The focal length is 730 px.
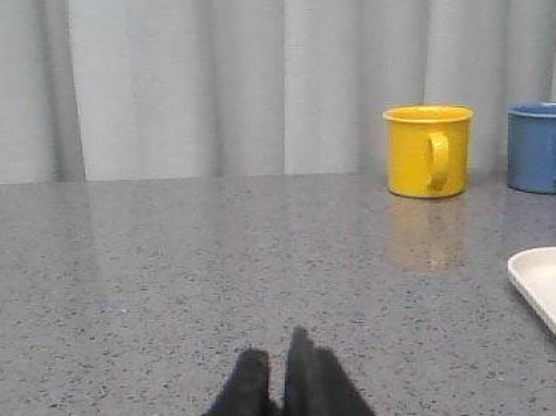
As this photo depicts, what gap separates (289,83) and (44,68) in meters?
0.23

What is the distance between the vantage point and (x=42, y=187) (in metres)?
0.72

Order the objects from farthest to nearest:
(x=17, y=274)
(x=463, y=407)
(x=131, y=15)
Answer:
(x=131, y=15) > (x=17, y=274) > (x=463, y=407)

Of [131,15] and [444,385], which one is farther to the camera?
[131,15]

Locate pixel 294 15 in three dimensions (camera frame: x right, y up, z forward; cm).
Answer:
(1.5, 17.8, 68.9)

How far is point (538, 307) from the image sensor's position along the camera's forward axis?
0.37 m

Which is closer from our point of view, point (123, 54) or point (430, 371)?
point (430, 371)

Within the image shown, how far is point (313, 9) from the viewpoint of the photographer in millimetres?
687

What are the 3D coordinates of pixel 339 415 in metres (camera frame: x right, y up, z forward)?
(0.008, -0.026, 0.093)

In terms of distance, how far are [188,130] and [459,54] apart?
268 millimetres

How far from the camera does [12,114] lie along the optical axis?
711mm

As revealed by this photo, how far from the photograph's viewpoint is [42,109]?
0.71m

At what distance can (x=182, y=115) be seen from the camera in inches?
28.10

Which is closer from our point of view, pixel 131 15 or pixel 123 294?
pixel 123 294

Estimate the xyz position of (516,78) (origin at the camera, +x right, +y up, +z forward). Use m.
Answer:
(0.231, 0.125, 0.717)

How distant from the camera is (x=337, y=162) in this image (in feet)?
2.39

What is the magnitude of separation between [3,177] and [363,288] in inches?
17.32

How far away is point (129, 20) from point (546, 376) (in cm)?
50.8

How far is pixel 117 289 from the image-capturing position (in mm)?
452

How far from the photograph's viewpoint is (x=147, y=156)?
72.5 cm

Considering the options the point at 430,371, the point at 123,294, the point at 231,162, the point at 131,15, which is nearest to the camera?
the point at 430,371

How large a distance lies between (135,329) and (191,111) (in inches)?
14.01

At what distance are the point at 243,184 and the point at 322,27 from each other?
0.16 metres
